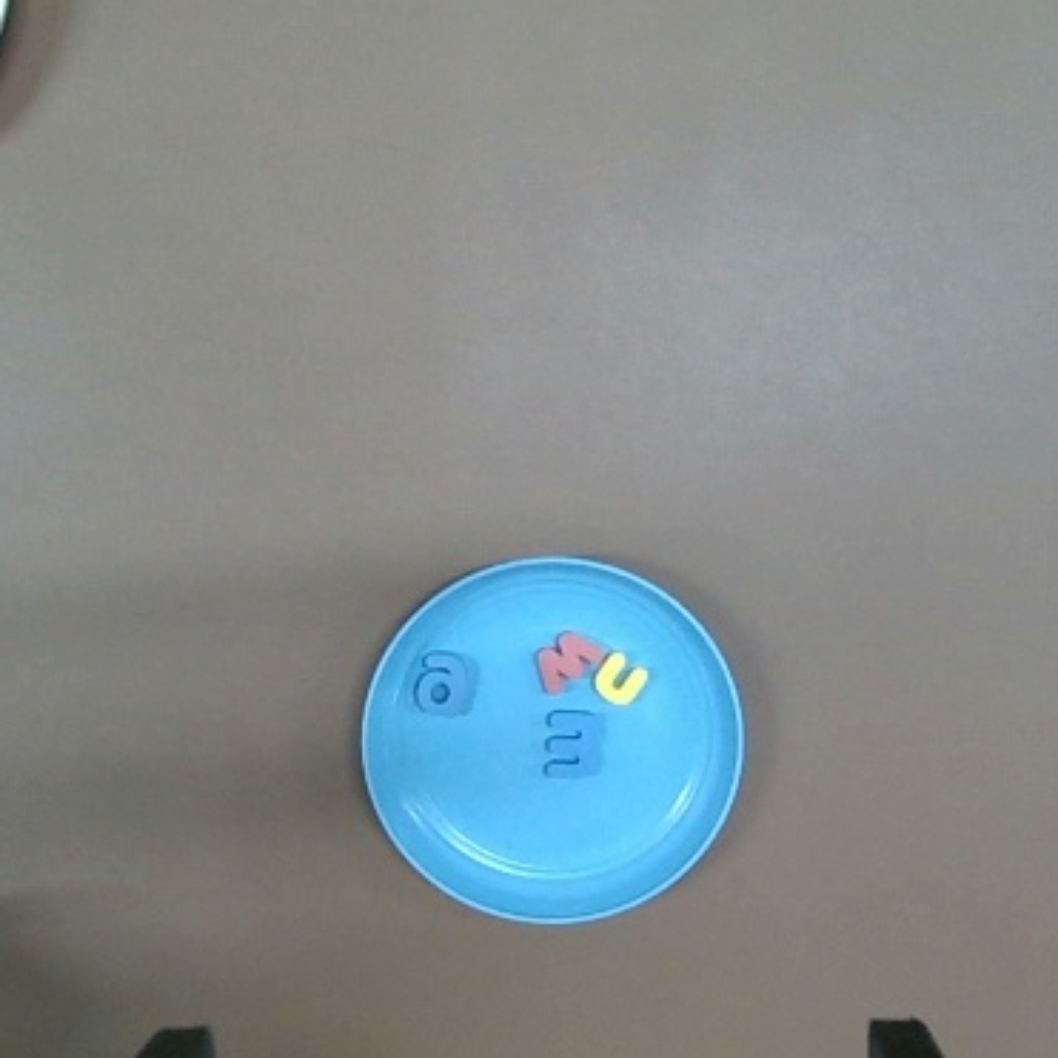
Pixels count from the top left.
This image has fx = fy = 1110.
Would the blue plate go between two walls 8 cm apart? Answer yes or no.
No
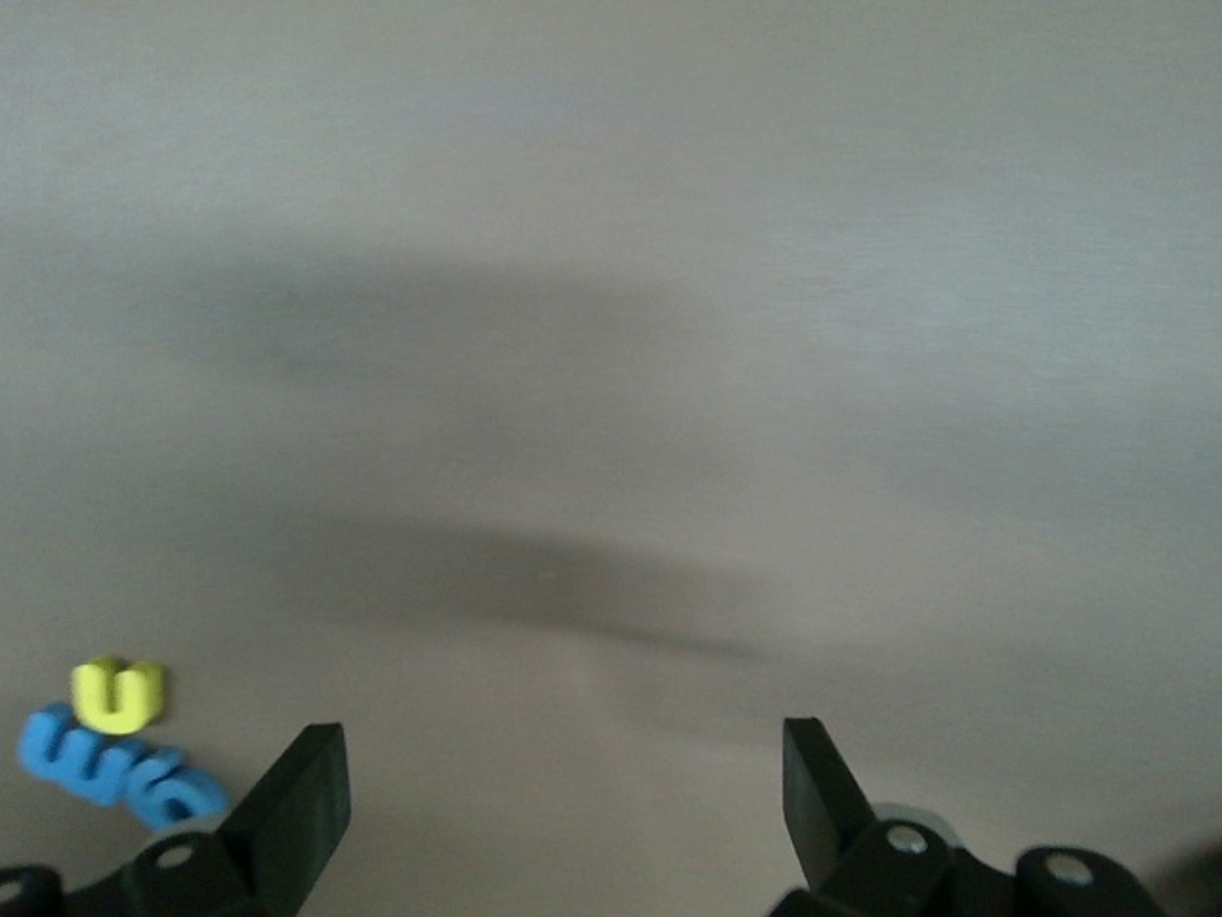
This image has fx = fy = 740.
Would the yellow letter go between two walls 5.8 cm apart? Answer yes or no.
Yes
